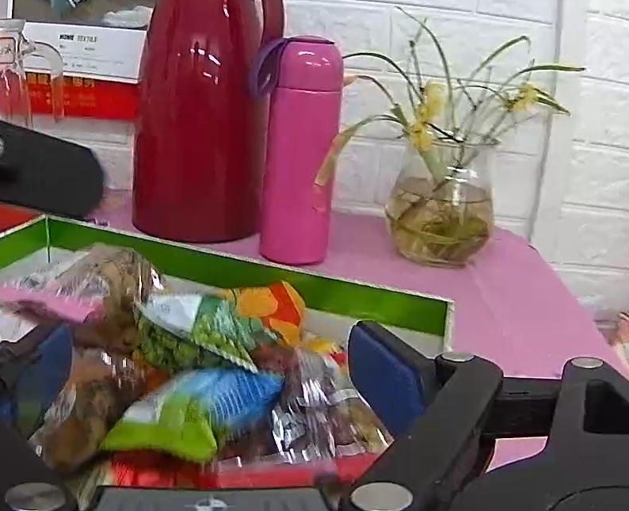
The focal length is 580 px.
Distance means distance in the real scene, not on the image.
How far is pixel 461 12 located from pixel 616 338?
1.324ft

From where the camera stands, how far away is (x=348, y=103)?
63.1cm

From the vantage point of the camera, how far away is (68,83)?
61.4 cm

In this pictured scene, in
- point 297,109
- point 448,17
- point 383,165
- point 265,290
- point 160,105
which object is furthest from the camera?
point 383,165

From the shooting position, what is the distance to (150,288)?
261 millimetres

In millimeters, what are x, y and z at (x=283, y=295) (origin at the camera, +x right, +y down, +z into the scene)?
(-17, 22, 333)

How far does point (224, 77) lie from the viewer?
0.521 m

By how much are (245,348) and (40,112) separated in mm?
532

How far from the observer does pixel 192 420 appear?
19.7 centimetres

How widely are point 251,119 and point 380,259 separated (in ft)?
0.595

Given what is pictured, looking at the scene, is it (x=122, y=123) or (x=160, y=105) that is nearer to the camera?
(x=160, y=105)

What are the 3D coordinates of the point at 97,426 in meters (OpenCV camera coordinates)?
(-0.078, 0.066, 0.204)

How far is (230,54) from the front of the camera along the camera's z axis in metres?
0.518

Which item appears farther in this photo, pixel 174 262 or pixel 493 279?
pixel 493 279

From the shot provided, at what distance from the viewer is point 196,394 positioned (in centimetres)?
20.8

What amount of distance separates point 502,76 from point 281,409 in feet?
1.698

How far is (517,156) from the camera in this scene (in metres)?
0.645

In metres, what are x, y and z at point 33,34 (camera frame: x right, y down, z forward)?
(-0.320, -0.253, 0.592)

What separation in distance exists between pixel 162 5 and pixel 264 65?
13.4 centimetres

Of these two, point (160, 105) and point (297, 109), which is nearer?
point (297, 109)

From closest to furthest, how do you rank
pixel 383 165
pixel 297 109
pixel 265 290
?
pixel 265 290
pixel 297 109
pixel 383 165

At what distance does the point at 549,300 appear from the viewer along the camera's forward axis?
49.6 cm

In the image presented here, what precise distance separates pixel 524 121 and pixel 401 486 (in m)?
0.634
